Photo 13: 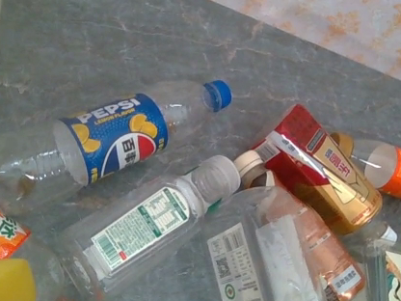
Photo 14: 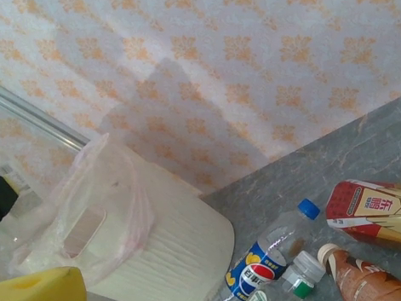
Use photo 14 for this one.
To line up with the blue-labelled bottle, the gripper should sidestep right.
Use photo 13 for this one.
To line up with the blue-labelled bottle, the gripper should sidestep left.
